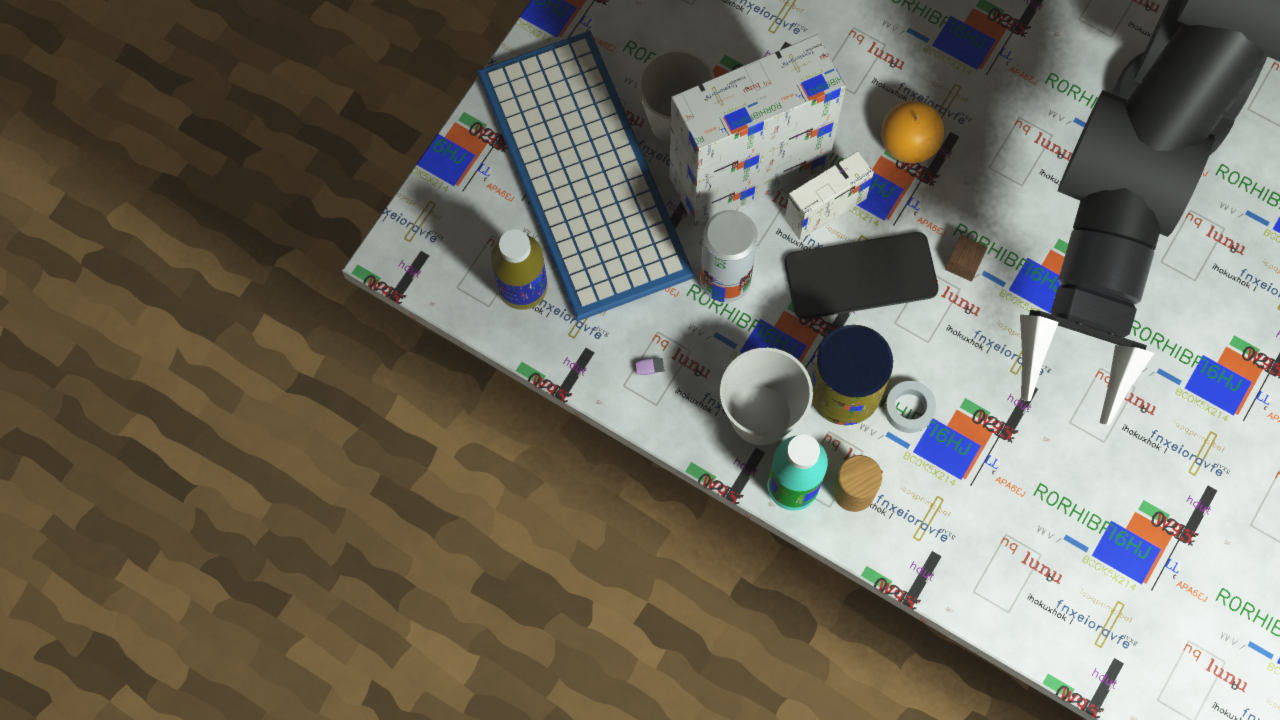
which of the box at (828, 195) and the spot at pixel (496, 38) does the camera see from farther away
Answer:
Of the box at (828, 195) and the spot at pixel (496, 38), the more remote from the camera is the spot at pixel (496, 38).
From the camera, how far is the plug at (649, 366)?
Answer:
From the look of it, the plug at (649, 366) is 1.97 meters from the camera.
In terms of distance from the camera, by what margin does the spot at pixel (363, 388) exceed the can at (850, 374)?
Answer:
Compared with the can at (850, 374), the spot at pixel (363, 388) is farther from the lens by 1.03 meters.
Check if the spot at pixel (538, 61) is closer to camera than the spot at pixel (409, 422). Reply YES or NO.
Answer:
YES
